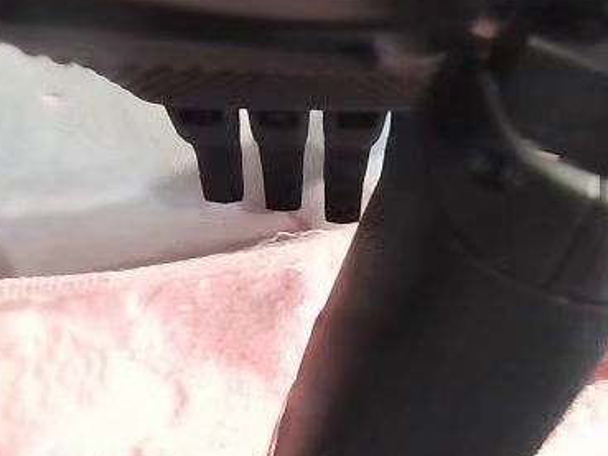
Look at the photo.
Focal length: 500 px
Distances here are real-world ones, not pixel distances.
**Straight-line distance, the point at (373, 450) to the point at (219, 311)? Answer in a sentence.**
The distance separating the point at (373, 450) and the point at (219, 311) is roughly 11.8 cm.

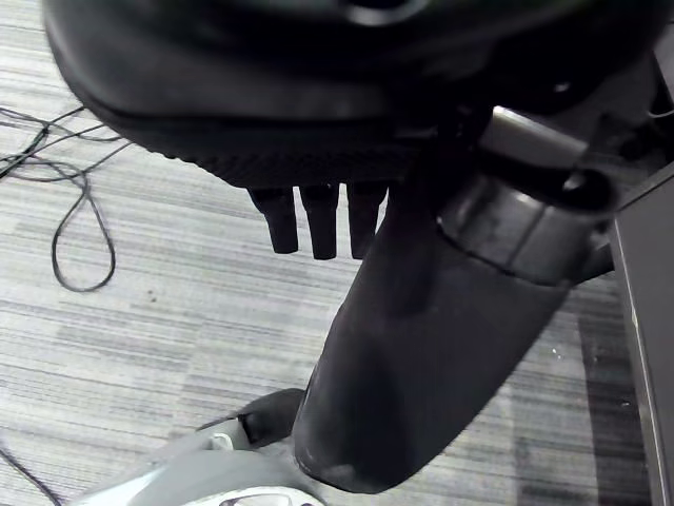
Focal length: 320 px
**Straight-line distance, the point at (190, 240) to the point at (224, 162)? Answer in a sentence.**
The distance separating the point at (190, 240) and the point at (224, 162) is roughly 59.1 cm.

